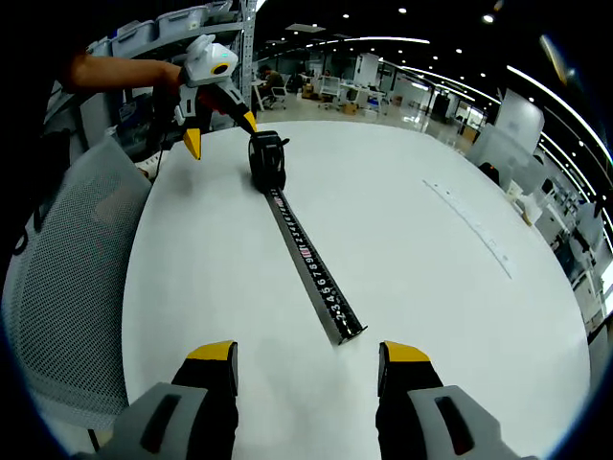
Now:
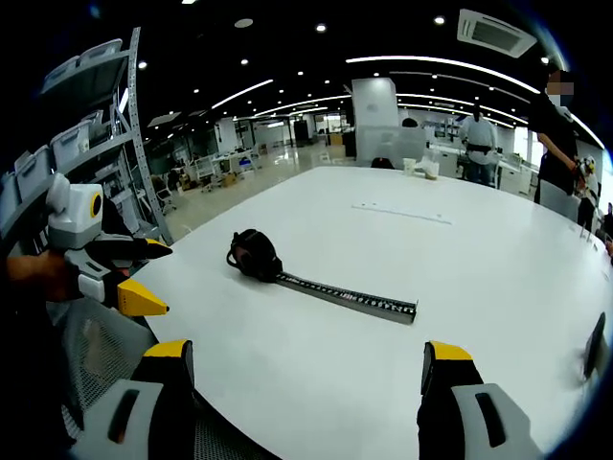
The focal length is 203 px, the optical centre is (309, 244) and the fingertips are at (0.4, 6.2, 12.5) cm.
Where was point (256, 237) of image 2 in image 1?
[269, 139]
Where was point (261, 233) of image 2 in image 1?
[277, 139]
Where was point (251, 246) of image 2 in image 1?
[259, 145]
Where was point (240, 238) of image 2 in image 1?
[256, 134]
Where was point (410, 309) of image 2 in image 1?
[349, 328]
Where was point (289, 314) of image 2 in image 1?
[242, 229]
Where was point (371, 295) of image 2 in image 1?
[328, 272]
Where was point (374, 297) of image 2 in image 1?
[329, 277]
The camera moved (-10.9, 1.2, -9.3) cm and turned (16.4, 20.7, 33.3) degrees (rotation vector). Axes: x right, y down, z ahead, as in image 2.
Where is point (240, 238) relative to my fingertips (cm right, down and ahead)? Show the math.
Same point in image 1: (256, 134)
Lens distortion: too large to triangulate
Depth ≈ 33.5 cm
Right of the camera ≈ -11.9 cm
Down from the camera ≈ -1.1 cm
From the fingertips = (right, down, depth) - fingertips = (-11.9, -1.1, 33.5) - (0.4, 6.2, 12.5) = (-12.3, -7.3, 21.0) cm
Between the fingers? no
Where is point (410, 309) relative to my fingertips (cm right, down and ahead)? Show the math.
Same point in image 1: (349, 328)
Lens distortion: too large to triangulate
Depth ≈ 24.2 cm
Right of the camera ≈ 13.6 cm
Down from the camera ≈ 8.8 cm
From the fingertips = (right, down, depth) - fingertips = (13.6, 8.8, 24.2) - (0.4, 6.2, 12.5) = (13.2, 2.6, 11.7) cm
Between the fingers? no
